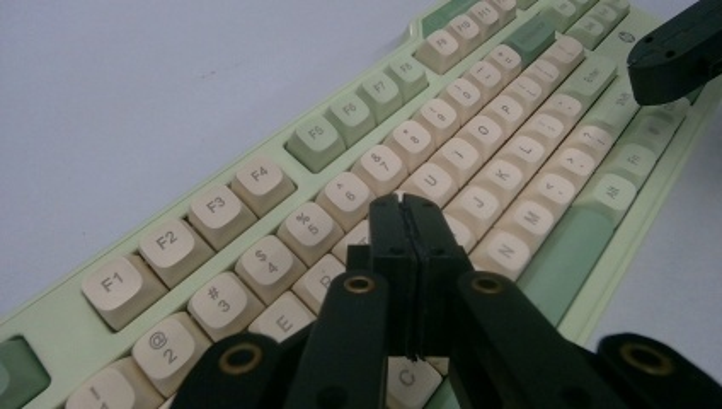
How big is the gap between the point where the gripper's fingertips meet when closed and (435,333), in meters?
0.04

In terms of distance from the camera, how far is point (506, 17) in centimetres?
20.7

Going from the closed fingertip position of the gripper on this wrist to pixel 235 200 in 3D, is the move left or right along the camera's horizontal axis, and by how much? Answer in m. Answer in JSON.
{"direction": "left", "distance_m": 0.054}

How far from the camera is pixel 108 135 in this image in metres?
0.19

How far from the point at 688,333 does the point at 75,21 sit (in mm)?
377

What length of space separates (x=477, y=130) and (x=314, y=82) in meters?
0.11

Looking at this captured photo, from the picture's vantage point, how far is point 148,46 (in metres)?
0.23

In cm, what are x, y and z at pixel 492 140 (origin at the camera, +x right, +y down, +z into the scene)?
(5.7, -2.8, 16.0)

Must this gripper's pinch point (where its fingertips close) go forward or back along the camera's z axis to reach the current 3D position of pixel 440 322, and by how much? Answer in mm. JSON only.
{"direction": "back", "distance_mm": 38}

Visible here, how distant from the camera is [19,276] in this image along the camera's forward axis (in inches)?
5.97

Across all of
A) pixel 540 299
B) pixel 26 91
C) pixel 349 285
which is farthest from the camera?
pixel 26 91

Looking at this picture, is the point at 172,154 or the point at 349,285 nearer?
the point at 349,285

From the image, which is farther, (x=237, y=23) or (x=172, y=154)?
(x=237, y=23)

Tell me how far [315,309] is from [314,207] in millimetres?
36

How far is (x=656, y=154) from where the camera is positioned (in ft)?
0.54

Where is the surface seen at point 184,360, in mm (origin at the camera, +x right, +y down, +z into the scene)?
(-51, 45, 106)

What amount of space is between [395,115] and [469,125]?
0.03m

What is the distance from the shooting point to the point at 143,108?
204mm

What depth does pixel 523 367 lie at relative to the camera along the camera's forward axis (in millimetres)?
50

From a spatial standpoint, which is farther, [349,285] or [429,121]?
[429,121]

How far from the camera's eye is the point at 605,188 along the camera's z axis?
151 millimetres

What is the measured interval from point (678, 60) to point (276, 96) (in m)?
0.18

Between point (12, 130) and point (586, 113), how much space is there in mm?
293

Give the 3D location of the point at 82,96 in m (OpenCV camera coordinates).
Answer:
(-0.157, -0.061, 0.207)

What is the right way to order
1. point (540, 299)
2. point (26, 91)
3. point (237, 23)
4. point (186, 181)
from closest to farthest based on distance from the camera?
point (540, 299)
point (186, 181)
point (26, 91)
point (237, 23)

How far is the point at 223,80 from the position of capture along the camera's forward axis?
0.715 ft

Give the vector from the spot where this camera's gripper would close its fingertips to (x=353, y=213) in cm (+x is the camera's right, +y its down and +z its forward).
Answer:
(-1.3, -0.4, 2.2)
